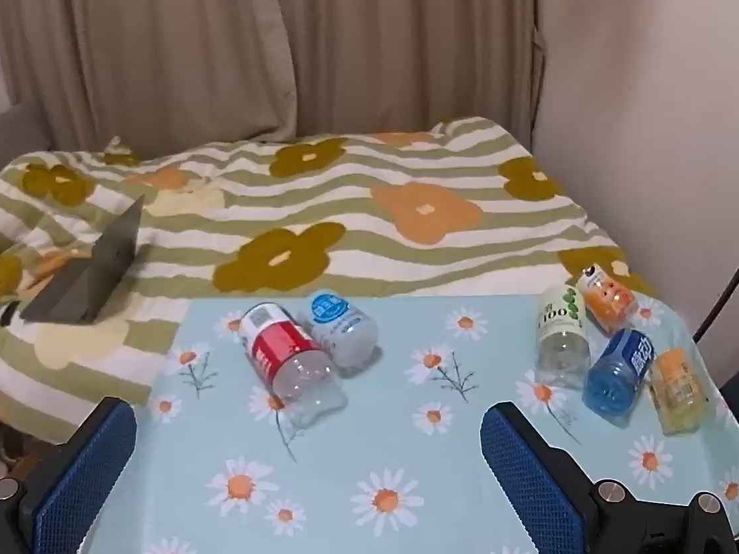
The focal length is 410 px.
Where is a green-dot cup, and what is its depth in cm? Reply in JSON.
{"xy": [561, 337], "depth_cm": 37.7}
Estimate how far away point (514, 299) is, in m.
0.501
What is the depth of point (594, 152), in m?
1.030
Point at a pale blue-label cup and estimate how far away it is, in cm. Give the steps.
Pixel: (343, 329)
Edge pixels: (312, 298), (370, 359)
Apparent size = sqrt((370 - 312)^2 + (359 - 298)^2) = 84 px
Actual size ≈ 9.2 cm
Depth = focal length * actual size / apparent size = 410 * 9.2 / 84 = 44.9 cm
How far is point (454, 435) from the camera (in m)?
0.368
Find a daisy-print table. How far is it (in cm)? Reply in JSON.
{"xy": [380, 544], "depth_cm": 29.4}
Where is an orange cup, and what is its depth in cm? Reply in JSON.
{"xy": [608, 297], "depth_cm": 41.7}
